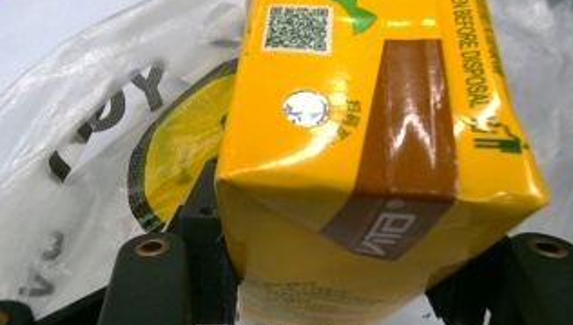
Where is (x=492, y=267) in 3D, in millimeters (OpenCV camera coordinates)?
(40, 21, 76)

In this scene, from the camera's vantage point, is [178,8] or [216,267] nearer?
[216,267]

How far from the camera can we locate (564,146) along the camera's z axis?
0.778 feet

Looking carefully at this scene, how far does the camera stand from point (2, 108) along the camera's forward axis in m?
0.148

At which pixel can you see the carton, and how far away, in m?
(370,140), 0.055 m

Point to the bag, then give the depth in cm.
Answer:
[80, 140], 15.9 cm

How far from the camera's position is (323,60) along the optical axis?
0.062m

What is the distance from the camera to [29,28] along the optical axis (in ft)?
0.769

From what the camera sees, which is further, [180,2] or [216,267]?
[180,2]

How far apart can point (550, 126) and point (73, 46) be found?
25.5 centimetres

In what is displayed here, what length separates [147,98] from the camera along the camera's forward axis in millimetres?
183

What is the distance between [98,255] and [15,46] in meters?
0.146

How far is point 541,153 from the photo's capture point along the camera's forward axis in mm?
228

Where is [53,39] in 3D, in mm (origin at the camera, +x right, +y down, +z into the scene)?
(-138, -73, 232)

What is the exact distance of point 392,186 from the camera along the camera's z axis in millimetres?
52

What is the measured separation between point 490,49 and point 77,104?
0.152 meters

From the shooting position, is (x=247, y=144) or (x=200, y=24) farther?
(x=200, y=24)

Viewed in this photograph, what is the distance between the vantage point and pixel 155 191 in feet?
0.468

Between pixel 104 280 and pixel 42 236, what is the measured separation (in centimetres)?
3.0
